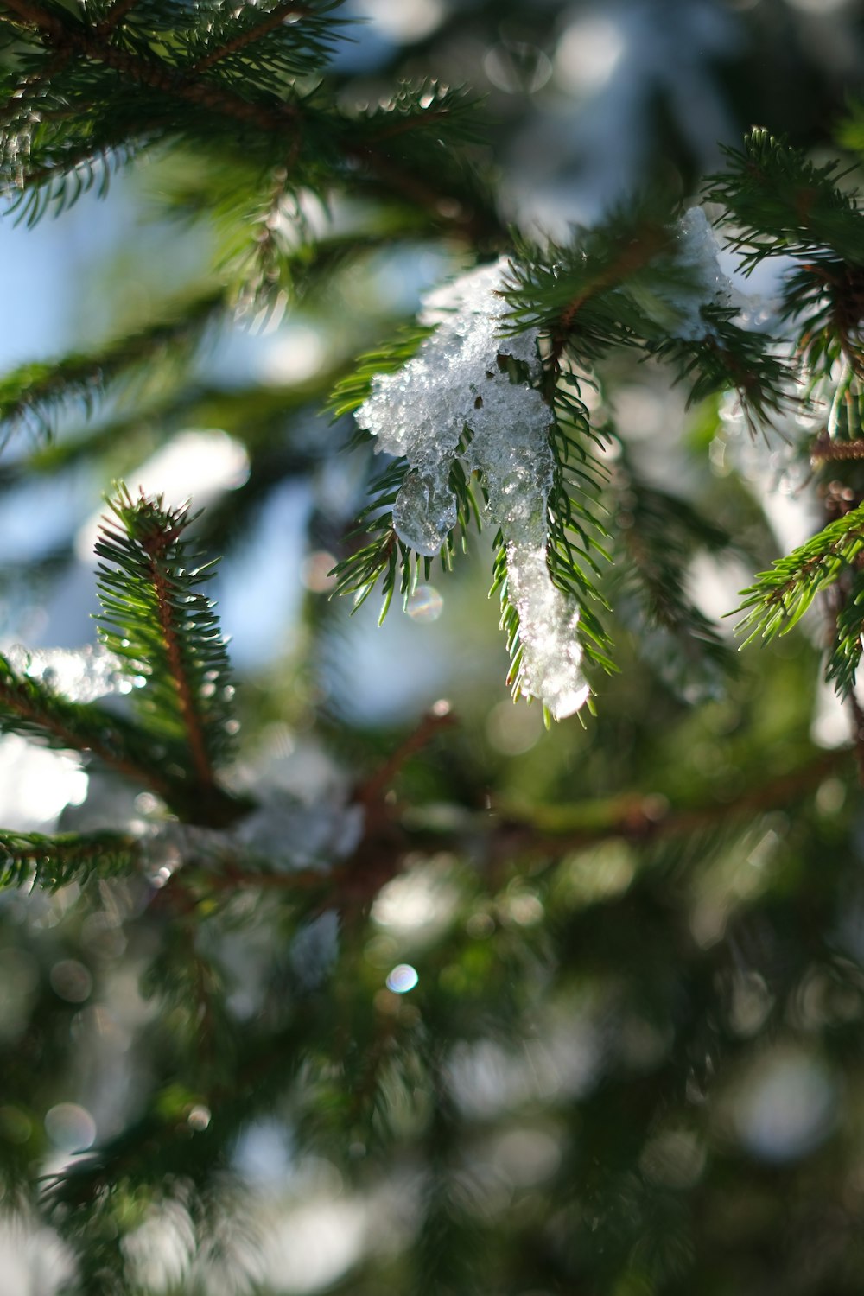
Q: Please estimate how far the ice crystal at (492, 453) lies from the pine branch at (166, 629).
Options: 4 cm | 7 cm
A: 7 cm
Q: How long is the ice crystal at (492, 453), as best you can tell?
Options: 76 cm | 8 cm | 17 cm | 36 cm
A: 8 cm
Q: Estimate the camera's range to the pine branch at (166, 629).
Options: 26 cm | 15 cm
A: 26 cm
